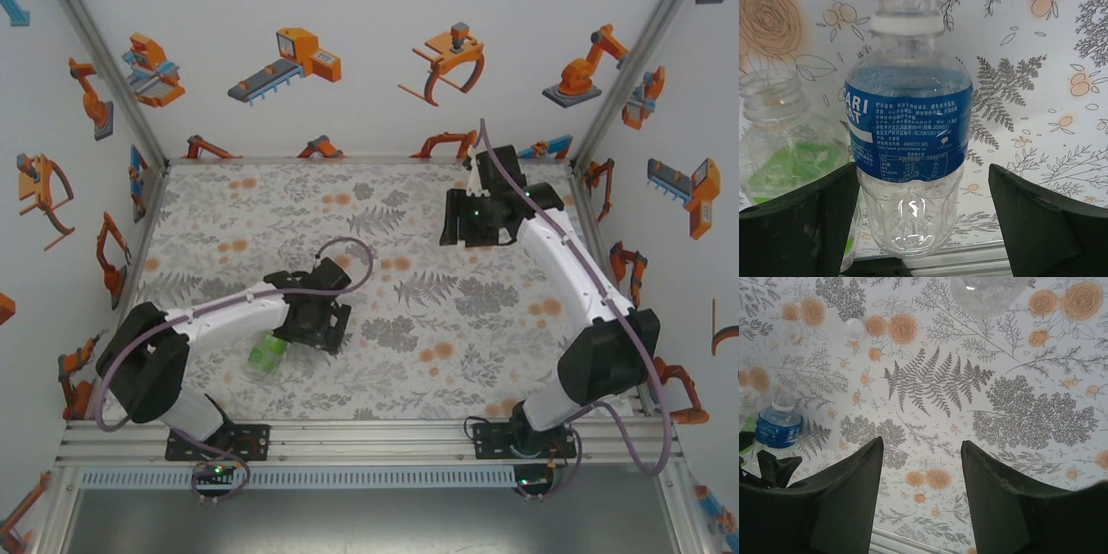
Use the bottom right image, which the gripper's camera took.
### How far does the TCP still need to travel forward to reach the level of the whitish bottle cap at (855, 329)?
21.9 centimeters

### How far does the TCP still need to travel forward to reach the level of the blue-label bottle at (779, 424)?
13.8 centimeters

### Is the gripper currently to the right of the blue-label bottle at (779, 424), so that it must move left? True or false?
true

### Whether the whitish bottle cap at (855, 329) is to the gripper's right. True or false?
false

